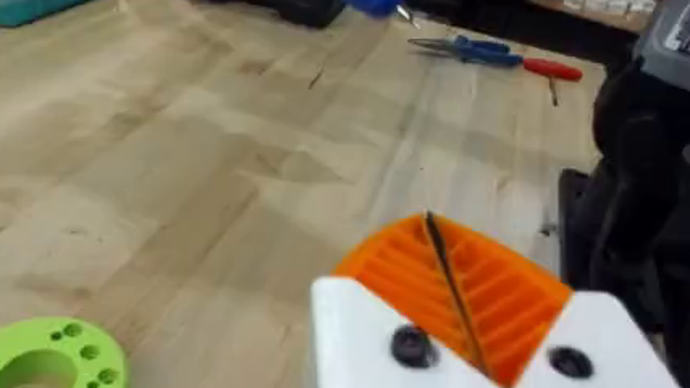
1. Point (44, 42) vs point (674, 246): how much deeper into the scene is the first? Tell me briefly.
My estimate is 14.8 cm.
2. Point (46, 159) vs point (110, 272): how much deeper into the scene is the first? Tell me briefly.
My estimate is 8.8 cm.
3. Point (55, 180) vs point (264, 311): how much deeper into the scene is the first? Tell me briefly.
My estimate is 6.8 cm.
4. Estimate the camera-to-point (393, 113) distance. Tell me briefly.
I'd say 65.8 cm.
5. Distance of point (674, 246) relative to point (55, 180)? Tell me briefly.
Just about 49.4 cm.
